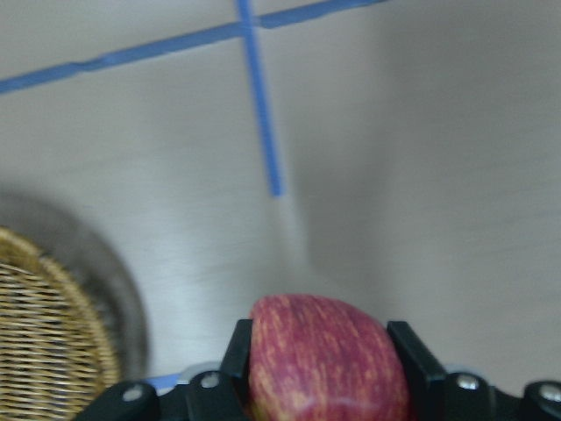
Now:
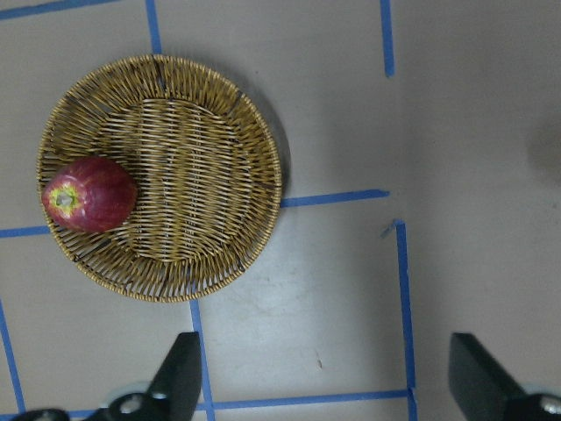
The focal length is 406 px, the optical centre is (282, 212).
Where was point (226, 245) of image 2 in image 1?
out of view
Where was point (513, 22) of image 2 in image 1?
[449, 105]
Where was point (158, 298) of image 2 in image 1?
out of view
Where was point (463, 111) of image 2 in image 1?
[393, 238]
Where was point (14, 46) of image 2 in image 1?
out of view
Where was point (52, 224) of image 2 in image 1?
out of view
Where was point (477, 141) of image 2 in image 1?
[419, 278]
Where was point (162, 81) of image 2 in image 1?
out of view
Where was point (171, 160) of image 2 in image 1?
out of view
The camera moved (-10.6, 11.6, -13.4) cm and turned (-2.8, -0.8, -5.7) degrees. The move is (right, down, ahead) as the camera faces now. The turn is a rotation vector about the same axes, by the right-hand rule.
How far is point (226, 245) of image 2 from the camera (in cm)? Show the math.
Match in image 1: out of view, so can't triangulate
Depth ≈ 44.7 cm
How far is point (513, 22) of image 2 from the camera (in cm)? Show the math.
Match in image 1: (449, 105)
Lens distortion: small
With the camera's turn undone = (449, 105) rotated by (2.8, 0.8, 5.7) degrees = (469, 101)
Shift in y = 101 − 22 = 79 px
Pixels from centre = 101 − 212 = -111 px
Depth = (focal length × move down − pixels from centre × move ahead) ÷ shift = (406 × 11.6 − (-111) × (-13.4)) ÷ 79 = (4709.6 − 1487.4) ÷ 79 = 3222.2 ÷ 79 = 40.8 cm
